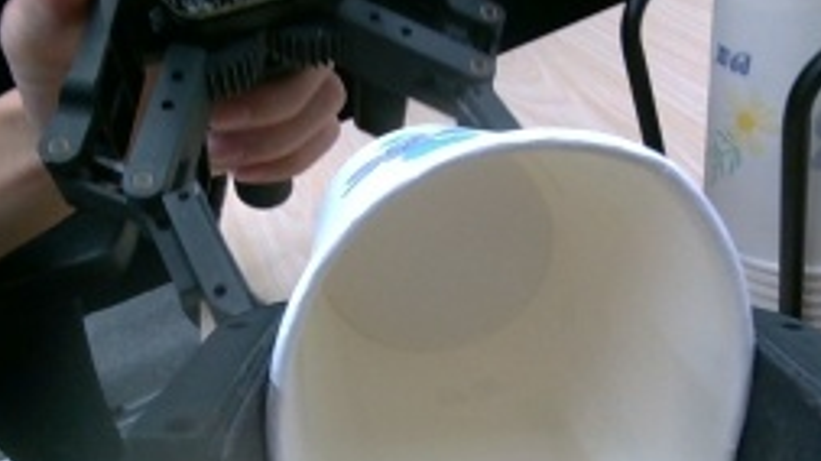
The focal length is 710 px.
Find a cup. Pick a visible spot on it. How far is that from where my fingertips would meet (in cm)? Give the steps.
Where the fingertips would meet: pixel (502, 348), depth ≈ 11.2 cm
Cup: pixel (511, 361), depth ≈ 15.6 cm
Ahead = object depth − fingertip depth = 15.6 − 11.2 = 4.4 cm
Right of the fingertips ≈ 0.5 cm
Down from the fingertips ≈ 0.5 cm
Distance = √(ahead² + right² + down²) = √(4.4² + 0.5² + 0.5²) = 4.5 cm
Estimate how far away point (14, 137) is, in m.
0.30
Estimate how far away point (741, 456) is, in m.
0.09
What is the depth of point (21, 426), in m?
0.43
